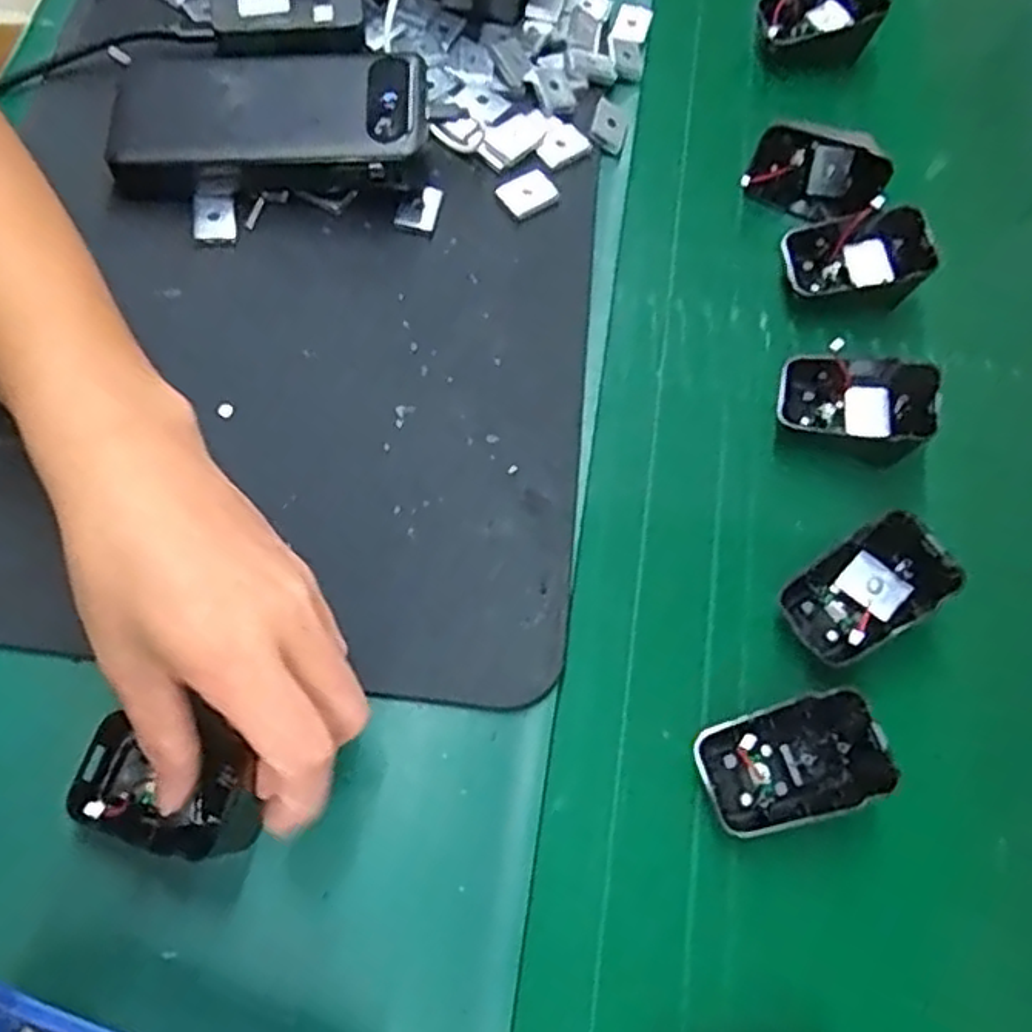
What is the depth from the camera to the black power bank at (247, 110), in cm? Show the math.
Opposite edges: (111, 114), (426, 112)
True span across the line of sight ~ 16.1 cm
Span in the image = sqrt((426 - 111)**2 + (114 - 112)**2) = 315 px
Focal length ~ 870 px
Distance from the camera = focal length * true span / span in the image = 870 * 16.1 / 315 = 44.5 cm
